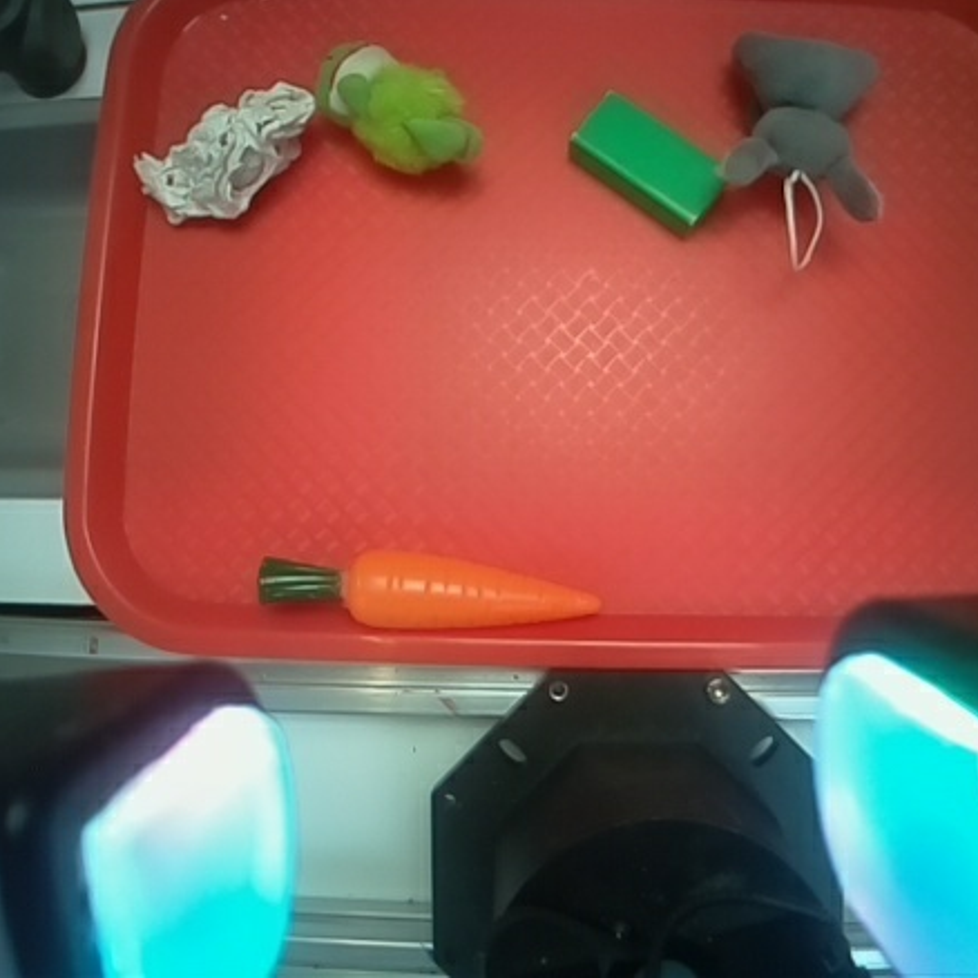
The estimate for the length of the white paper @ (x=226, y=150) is 7 cm.
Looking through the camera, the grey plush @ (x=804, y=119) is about 28 cm away.
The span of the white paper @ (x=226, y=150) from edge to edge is 3 cm.
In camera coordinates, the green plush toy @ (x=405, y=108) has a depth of 27 cm.
